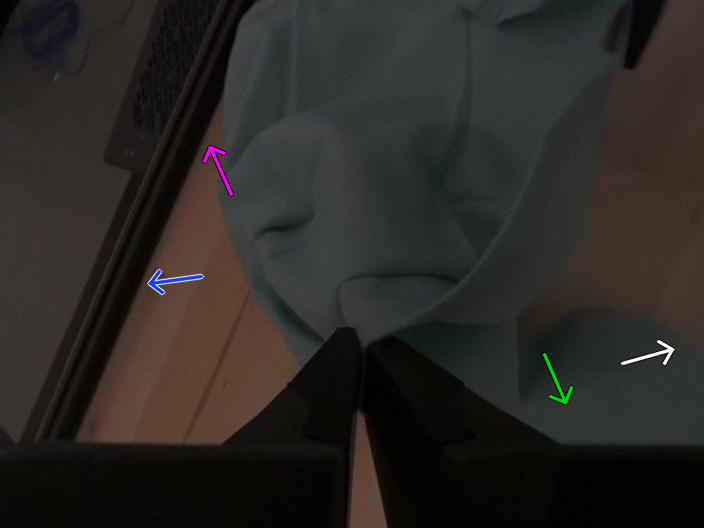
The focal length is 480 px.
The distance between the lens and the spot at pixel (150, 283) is 14 inches.
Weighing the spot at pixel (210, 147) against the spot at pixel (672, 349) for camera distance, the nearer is the spot at pixel (672, 349).
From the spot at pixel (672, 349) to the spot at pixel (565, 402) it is 2 inches.
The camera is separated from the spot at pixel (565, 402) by 10 inches.
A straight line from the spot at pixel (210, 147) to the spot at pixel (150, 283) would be 5 inches long.
